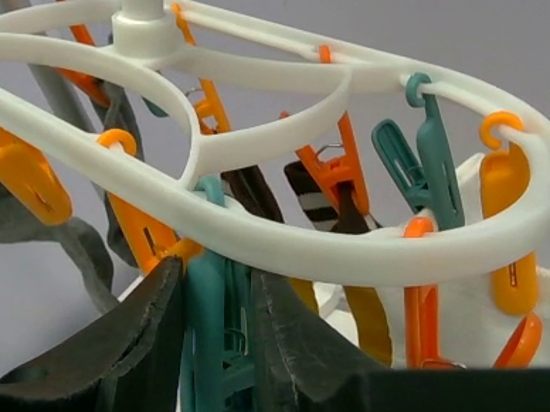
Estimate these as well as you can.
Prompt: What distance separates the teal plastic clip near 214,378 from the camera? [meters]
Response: 0.142 meters

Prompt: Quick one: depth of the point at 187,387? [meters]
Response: 0.145 meters

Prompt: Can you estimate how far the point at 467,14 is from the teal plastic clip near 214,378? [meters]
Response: 0.358 meters

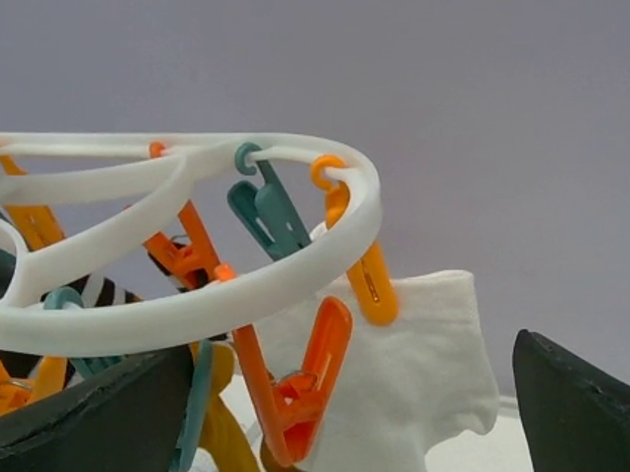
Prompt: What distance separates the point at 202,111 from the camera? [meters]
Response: 0.503 meters

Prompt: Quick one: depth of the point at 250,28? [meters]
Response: 0.435 meters

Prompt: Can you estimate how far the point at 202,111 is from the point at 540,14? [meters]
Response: 0.279 meters

